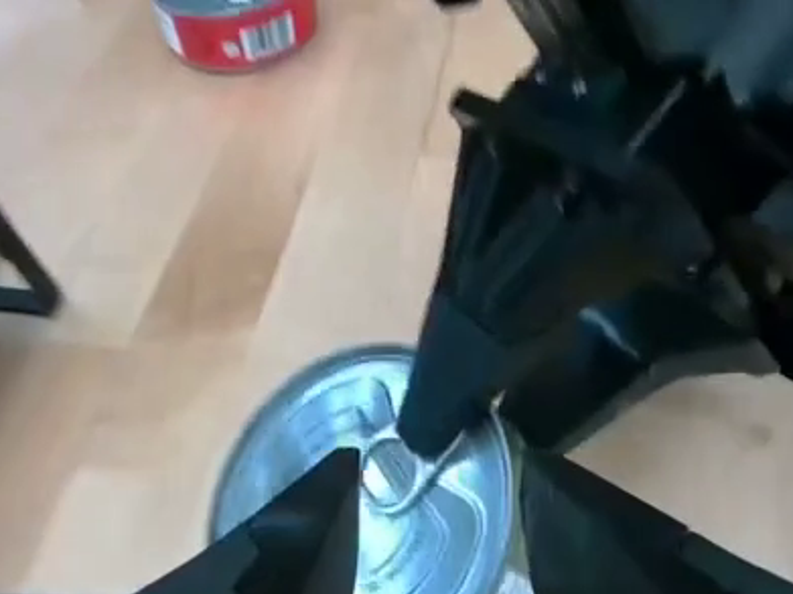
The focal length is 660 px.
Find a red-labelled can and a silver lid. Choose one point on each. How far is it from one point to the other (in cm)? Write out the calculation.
Red-labelled can: at (228, 33), depth ≈ 32.5 cm
Silver lid: at (435, 548), depth ≈ 15.2 cm
Gap in the image plane ≈ 22.6 cm
Depth gap = 32.5 − 15.2 = 17.3 cm
Distance = √(gap in the image plane² + depth gap²) = √(22.6² + 17.3²) = 28.5 cm
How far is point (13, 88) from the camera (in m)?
0.346
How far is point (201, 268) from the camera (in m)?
0.275
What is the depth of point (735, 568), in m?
0.067
